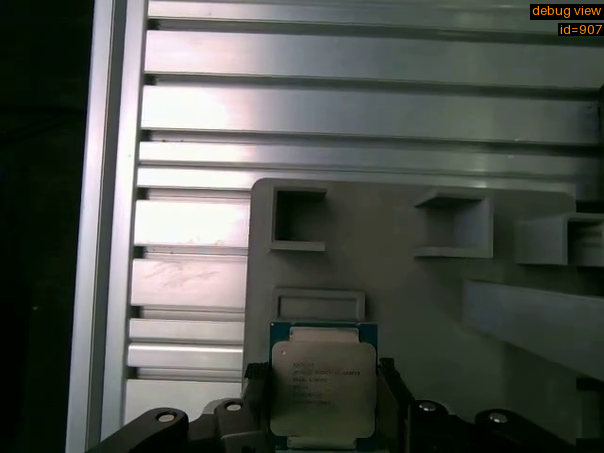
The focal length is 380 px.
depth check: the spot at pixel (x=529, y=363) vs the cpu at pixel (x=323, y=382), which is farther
The spot at pixel (x=529, y=363), it's more distant.

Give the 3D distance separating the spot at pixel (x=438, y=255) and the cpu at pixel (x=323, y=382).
10.0 centimetres or so.

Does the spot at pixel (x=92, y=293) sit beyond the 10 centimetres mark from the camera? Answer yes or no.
yes

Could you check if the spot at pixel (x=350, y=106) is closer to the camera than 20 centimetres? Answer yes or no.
no

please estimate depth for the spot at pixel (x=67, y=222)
Maybe 107.9 centimetres.

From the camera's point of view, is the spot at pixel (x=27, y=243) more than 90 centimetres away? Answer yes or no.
yes

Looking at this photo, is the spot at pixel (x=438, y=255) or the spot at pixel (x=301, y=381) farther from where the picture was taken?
The farther one is the spot at pixel (x=438, y=255).

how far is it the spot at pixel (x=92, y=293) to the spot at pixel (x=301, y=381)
Around 17.1 centimetres, point to point.

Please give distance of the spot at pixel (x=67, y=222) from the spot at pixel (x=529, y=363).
Estimated: 118.2 centimetres.

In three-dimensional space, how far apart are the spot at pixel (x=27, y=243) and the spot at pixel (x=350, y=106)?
That's roughly 116.8 centimetres.

